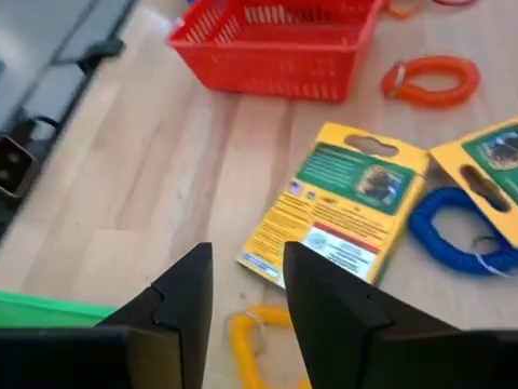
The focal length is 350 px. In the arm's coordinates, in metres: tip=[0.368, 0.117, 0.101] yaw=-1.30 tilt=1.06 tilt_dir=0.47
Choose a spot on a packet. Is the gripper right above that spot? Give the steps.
Packet: at (335, 216)
Spot straight below the gripper: (296, 342)
Gap right in the image ≈ 0.033 m
Gap up in the image ≈ 0.062 m
Image right, in the arm's axes = (cos(yaw), sin(yaw)) = (cos(-1.30), sin(-1.30)) = (0.267, -0.964)
Image up, in the arm's axes = (-sin(yaw), cos(yaw)) = (0.964, 0.267)
Move = gap right × image right + gap up × image up = 0.033 × (0.267, -0.964) + 0.062 × (0.964, 0.267) = (0.069, -0.015) m
Target = tip + move = (0.368, 0.117) + (0.069, -0.015) = (0.437, 0.102) m
Length of the move = √(0.069² + (-0.015)²) = 0.071 m
Lined up (within 0.02 m)? 0.071 ≥ 0.02, so no
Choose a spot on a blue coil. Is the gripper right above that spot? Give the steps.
Blue coil: at (460, 233)
Spot straight below the gripper: (296, 342)
Gap right in the image ≈ 0.094 m
Gap up in the image ≈ 0.046 m
Image right, in the arm's axes = (cos(yaw), sin(yaw)) = (cos(-1.30), sin(-1.30)) = (0.267, -0.964)
Image up, in the arm's axes = (-sin(yaw), cos(yaw)) = (0.964, 0.267)
Move = gap right × image right + gap up × image up = 0.094 × (0.267, -0.964) + 0.046 × (0.964, 0.267) = (0.069, -0.078) m
Target = tip + move = (0.368, 0.117) + (0.069, -0.078) = (0.437, 0.039) m
Length of the move = √(0.069² + (-0.078)²) = 0.104 m
Lined up (within 0.02 m)? 0.104 ≥ 0.02, so no
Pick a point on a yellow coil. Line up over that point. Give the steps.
Yellow coil: at (246, 331)
Spot straight below the gripper: (296, 342)
Gap right in the image ≈ -0.026 m
Gap up in the image ≈ 0.007 m
Image right, in the arm's axes = (cos(yaw), sin(yaw)) = (cos(-1.30), sin(-1.30)) = (0.267, -0.964)
Image up, in the arm's axes = (-sin(yaw), cos(yaw)) = (0.964, 0.267)
Move = gap right × image right + gap up × image up = -0.026 × (0.267, -0.964) + 0.007 × (0.964, 0.267) = (0.000, 0.027) m
Target = tip + move = (0.368, 0.117) + (0.000, 0.027) = (0.368, 0.144) m
Length of the move = √(0.000² + 0.027²) = 0.027 m
Lined up already (within 0.02 m)? 0.027 ≥ 0.02, so no
